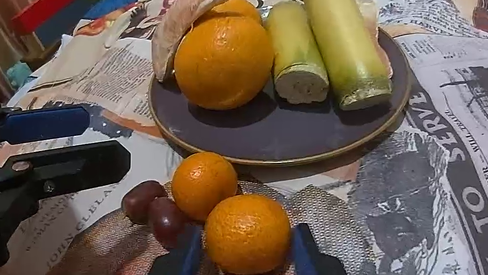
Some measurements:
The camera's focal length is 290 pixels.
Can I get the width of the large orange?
The span of the large orange from edge to edge is 6.6 cm.
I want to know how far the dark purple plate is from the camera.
From where the picture was taken, the dark purple plate is about 17.5 cm away.
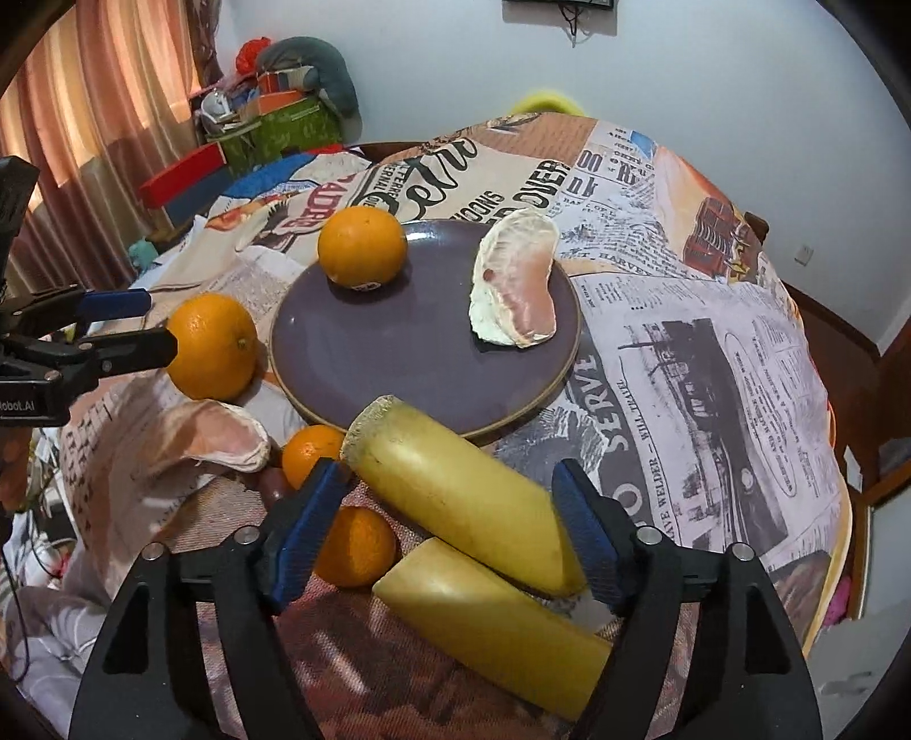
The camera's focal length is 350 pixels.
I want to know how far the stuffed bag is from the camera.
From where the picture was taken, the stuffed bag is about 105.1 cm away.
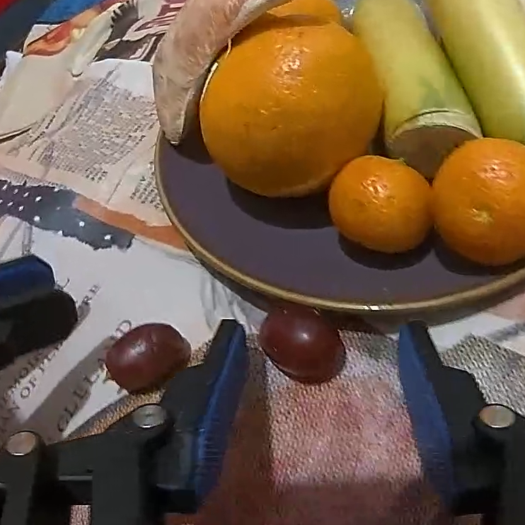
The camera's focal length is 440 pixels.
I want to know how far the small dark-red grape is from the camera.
From where the picture was taken, the small dark-red grape is about 11.7 cm away.
